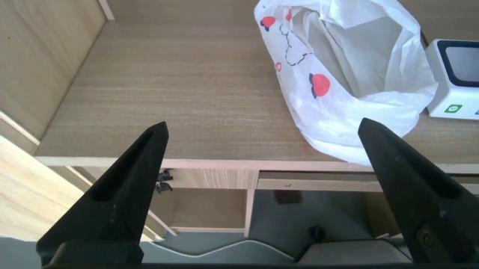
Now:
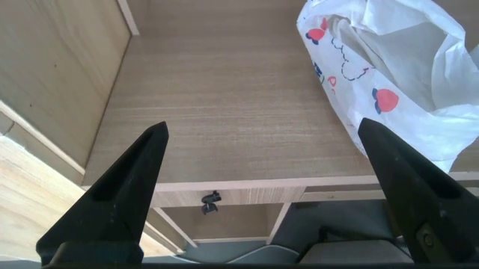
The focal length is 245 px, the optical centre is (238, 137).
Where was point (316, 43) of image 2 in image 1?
[268, 30]
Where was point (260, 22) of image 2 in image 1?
[234, 13]
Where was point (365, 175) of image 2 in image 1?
[308, 161]
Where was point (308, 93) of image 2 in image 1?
[267, 81]
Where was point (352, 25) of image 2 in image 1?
[321, 18]
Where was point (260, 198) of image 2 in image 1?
[216, 182]
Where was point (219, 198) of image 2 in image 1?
[170, 177]
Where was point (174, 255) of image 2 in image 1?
[152, 242]
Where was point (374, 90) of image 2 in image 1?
[310, 74]
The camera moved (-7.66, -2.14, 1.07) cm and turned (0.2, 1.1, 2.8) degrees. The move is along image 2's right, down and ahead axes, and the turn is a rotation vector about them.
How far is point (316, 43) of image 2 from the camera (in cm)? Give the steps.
In image 1: (268, 30)
Lens distortion: small
Without the rotation = (268, 30) rotated by (-0.2, -1.1, -2.8) degrees = (258, 30)
Shift in x = 258 - 316 = -58 px
Pixels from centre = 258 - 238 = 20 px
Depth = (focal length · move right - pixels from centre · move ahead) / shift = (245 · (-7.66) - 20 · 1.07) / (-58) = (-1876.7 - 21.4) / (-58) = -1898.1 / (-58) = 32.7 cm
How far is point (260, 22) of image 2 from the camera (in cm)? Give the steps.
In image 1: (234, 13)
Lens distortion: small
Without the rotation = (234, 13) rotated by (-0.2, -1.1, -2.8) degrees = (223, 14)
Shift in x = 223 - 260 = -37 px
Pixels from centre = 223 - 238 = -15 px
Depth = (focal length · move right - pixels from centre · move ahead) / shift = (245 · (-7.66) - (-15) · 1.07) / (-37) = (-1876.7 - (-16.05)) / (-37) = -1860.65 / (-37) = 50.3 cm
